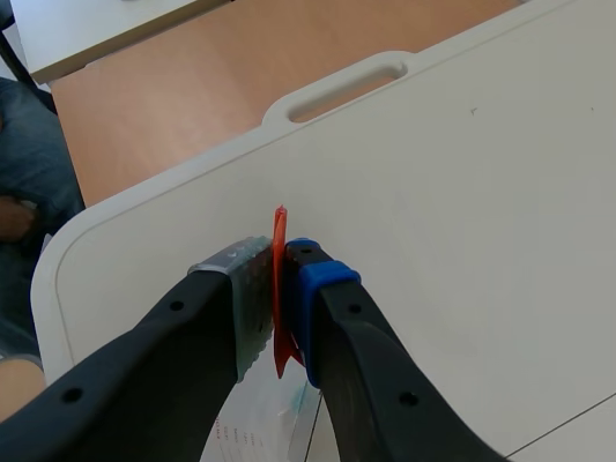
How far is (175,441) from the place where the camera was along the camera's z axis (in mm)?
80

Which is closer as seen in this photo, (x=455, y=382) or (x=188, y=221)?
(x=455, y=382)

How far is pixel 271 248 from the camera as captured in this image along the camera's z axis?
12.5cm

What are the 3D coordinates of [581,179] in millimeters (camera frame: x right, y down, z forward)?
(184, -35, 297)

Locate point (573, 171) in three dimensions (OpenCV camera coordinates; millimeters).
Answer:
(181, -41, 300)

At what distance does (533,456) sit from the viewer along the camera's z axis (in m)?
0.230

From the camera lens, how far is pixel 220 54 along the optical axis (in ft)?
2.369

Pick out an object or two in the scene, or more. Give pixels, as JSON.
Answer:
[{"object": "orange handle", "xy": [280, 233]}]

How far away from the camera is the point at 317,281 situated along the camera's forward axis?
0.099 m

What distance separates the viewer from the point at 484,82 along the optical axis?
1.129ft

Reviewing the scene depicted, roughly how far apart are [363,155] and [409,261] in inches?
3.50

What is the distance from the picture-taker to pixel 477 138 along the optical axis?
323 mm

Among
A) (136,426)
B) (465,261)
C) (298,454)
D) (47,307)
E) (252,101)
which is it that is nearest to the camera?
(136,426)

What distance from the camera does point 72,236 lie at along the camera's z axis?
332mm

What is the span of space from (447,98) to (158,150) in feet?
1.461

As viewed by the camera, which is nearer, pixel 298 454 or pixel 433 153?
pixel 298 454

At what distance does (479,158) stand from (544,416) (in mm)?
171

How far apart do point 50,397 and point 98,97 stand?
2.478 ft
